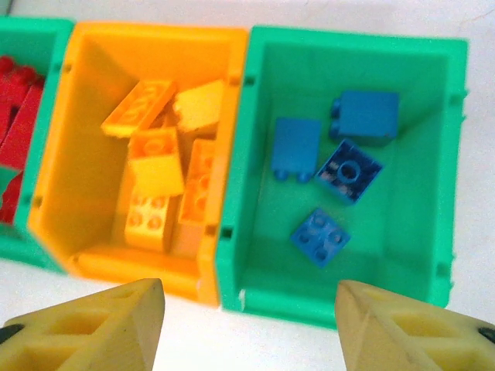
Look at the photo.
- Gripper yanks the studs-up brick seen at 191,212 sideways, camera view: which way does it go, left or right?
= right
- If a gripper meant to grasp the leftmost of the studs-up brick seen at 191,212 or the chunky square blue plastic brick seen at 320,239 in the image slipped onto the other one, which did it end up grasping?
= the chunky square blue plastic brick
